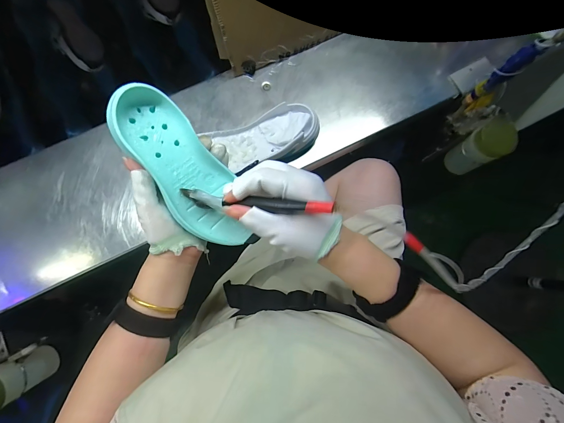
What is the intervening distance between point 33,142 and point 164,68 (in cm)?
30.4

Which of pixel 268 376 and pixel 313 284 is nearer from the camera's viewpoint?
pixel 268 376

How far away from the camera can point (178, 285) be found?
0.30 m

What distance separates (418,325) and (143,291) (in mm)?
281

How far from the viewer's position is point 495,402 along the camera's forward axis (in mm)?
205

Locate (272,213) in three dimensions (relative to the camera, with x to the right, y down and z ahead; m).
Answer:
(-0.009, 0.001, 0.248)

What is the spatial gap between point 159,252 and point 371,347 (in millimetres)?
224

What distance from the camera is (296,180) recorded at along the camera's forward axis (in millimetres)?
241

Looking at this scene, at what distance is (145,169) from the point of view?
271 mm

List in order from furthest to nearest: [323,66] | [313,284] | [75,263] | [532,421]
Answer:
1. [323,66]
2. [75,263]
3. [313,284]
4. [532,421]

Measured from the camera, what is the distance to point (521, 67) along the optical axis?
1.333 ft

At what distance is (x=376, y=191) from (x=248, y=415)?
16.51 inches

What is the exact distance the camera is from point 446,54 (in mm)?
563

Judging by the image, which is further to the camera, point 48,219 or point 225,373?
point 48,219

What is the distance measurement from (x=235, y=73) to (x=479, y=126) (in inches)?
19.36

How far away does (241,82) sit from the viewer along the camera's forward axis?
0.51 meters

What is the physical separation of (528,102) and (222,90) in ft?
2.67

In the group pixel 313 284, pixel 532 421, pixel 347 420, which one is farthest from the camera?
pixel 313 284

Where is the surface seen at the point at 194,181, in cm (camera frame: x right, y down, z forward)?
(-9.8, -3.4, 30.2)

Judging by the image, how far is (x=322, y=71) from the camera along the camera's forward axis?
1.687ft

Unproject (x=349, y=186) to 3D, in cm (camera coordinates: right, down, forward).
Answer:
(13.1, -4.8, 52.4)

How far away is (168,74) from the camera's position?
1.993 feet

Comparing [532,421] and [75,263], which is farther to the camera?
[75,263]
